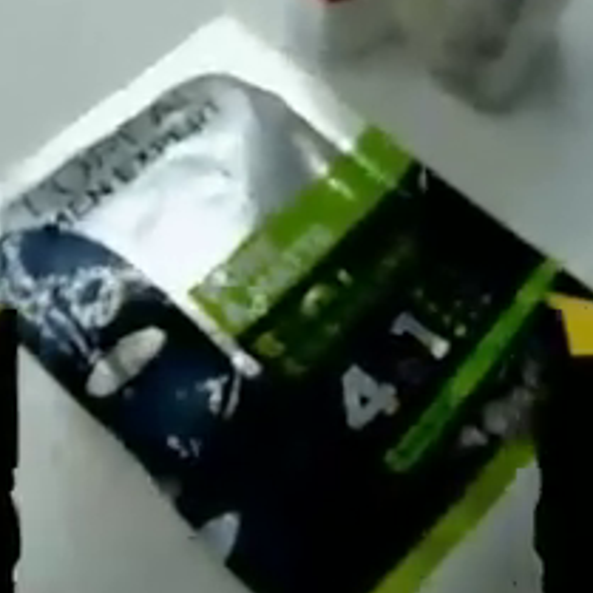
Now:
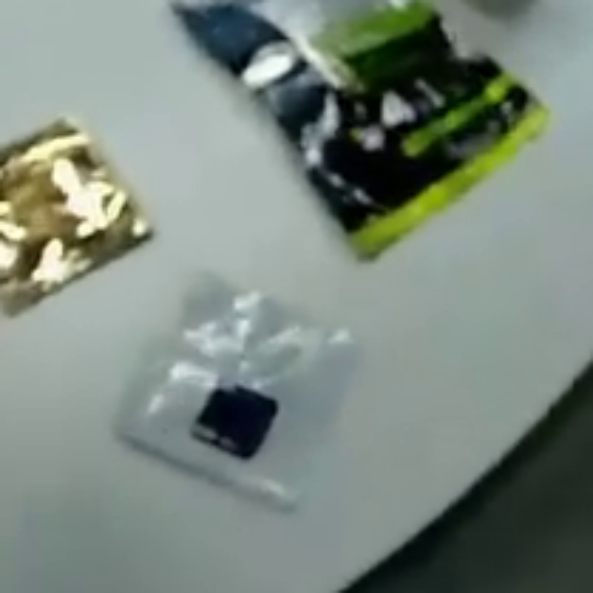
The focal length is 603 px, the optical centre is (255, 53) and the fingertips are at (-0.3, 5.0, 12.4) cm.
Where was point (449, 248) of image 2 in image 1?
out of view
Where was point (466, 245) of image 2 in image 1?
[504, 588]
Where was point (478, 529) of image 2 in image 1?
out of view
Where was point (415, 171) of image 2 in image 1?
[411, 499]
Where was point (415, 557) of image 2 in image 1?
out of view
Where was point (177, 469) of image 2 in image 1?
out of view
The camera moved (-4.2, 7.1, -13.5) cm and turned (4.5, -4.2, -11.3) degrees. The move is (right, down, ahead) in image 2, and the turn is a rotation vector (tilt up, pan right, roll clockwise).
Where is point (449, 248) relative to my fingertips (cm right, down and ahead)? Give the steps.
Match in image 1: out of view, so can't triangulate
Estimated depth ~ 21.1 cm
Right of the camera ~ 7.3 cm
Down from the camera ~ 7.3 cm
From the fingertips = (right, down, depth) - fingertips = (7.3, 7.3, 21.1) - (-0.3, 5.0, 12.4) = (7.6, 2.3, 8.7) cm
If I closed now, would that point be between the fingertips? no
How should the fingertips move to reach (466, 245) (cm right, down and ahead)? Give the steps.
Match in image 1: (504, 588)
Lens distortion: too large to triangulate
Estimated depth ~ 21.2 cm
Right of the camera ~ 8.1 cm
Down from the camera ~ 7.3 cm
From the fingertips = (right, down, depth) - fingertips = (8.1, 7.3, 21.2) - (-0.3, 5.0, 12.4) = (8.4, 2.3, 8.8) cm
If I closed now, would that point be between the fingertips? no
